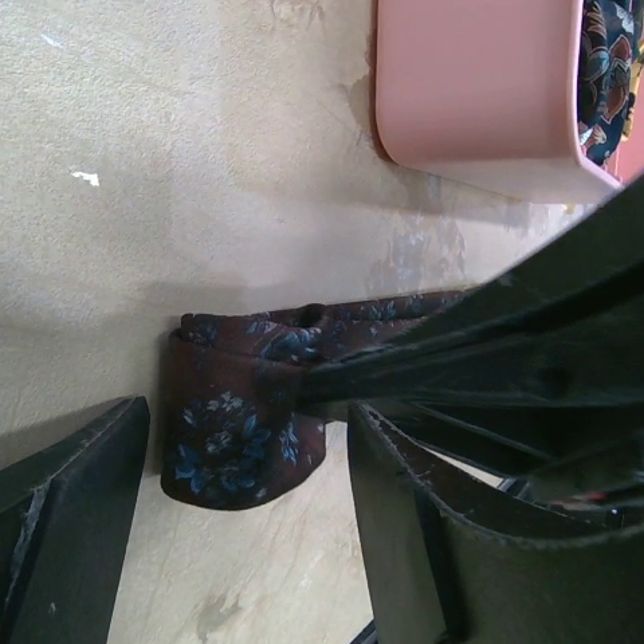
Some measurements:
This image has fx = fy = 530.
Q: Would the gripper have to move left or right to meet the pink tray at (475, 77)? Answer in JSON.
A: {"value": "right"}
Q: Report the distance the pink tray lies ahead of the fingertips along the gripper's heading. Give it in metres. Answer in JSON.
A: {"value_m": 0.124}
